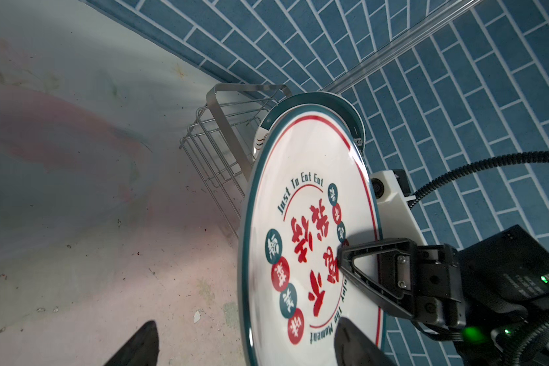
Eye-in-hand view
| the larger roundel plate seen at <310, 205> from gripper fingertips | 3.8 inches |
